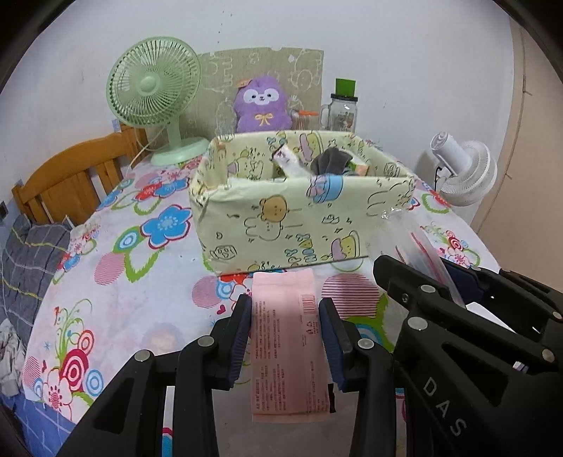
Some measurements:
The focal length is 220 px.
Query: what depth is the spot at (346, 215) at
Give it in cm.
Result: 17.7
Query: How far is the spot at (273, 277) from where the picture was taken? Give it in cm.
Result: 13.3
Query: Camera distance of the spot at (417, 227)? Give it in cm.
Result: 10.8
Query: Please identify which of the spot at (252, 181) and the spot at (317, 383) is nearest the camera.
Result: spot at (317, 383)
